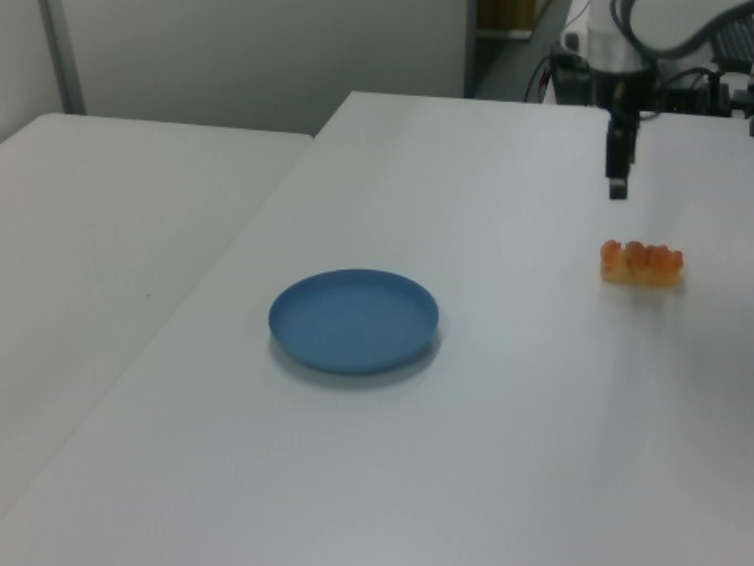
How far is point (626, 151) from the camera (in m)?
1.156
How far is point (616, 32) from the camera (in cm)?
109.7
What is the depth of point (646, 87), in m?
1.145
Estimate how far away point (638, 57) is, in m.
1.110
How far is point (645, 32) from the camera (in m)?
0.985
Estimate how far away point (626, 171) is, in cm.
117.0
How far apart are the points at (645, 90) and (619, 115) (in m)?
0.040
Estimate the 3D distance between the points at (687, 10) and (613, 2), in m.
0.140
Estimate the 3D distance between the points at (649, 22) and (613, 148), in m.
0.208
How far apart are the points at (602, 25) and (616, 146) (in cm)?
14.3
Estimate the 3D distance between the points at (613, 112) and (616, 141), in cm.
4.0
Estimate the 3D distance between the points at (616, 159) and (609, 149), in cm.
1.5
